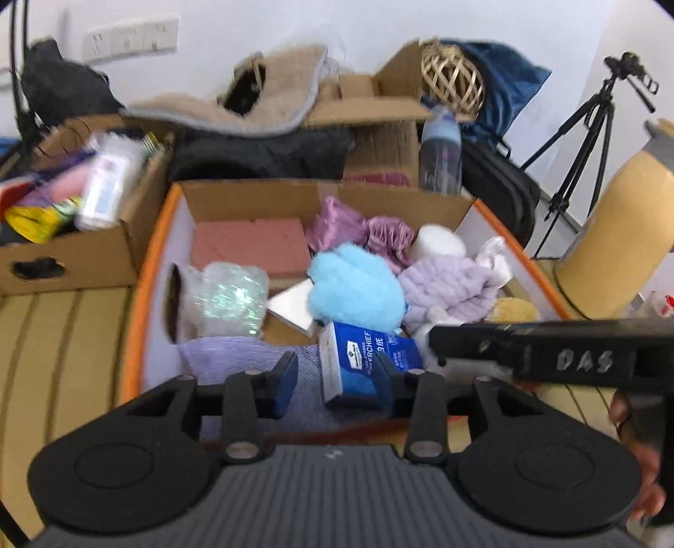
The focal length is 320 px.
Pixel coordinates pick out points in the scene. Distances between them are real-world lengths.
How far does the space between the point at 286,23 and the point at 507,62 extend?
0.540 metres

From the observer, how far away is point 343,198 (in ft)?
1.002

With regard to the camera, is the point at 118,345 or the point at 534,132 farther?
the point at 534,132

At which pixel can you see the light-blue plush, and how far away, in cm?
(354, 289), 23.3 cm

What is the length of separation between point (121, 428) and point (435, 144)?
0.519m

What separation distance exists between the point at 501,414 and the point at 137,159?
0.976 feet

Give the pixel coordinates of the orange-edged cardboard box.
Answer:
[145, 269]

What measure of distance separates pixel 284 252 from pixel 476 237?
0.730 ft

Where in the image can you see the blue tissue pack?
(364, 360)

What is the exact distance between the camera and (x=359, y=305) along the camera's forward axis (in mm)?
227

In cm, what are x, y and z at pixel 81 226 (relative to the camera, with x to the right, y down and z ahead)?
(-20.5, -4.4, 19.0)

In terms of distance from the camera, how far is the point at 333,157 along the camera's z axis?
1.058 ft

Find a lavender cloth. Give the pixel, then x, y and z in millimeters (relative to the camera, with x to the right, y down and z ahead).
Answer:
(249, 358), at (-52, 47, 181)

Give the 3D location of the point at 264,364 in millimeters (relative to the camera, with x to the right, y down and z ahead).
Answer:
(-43, 50, 182)

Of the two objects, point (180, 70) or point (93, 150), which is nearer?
point (93, 150)

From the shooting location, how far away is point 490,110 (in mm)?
607

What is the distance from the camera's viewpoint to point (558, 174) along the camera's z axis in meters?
1.005

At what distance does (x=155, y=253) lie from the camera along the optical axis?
18.2 cm

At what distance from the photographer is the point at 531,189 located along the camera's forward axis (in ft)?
1.915

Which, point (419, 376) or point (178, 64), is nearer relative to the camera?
point (419, 376)

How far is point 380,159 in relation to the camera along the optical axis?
0.446m
